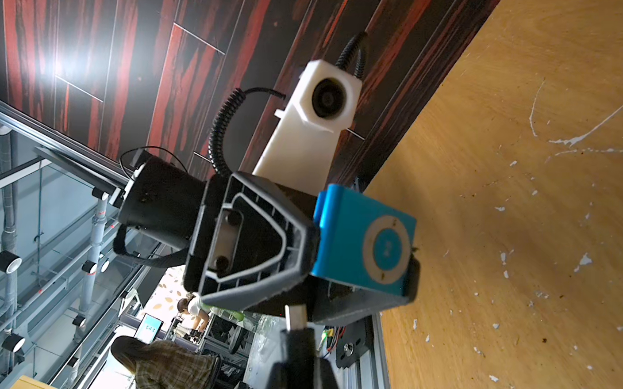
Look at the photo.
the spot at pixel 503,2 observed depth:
47 centimetres
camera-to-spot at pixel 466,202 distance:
33 centimetres
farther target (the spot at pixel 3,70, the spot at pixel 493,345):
The spot at pixel 3,70
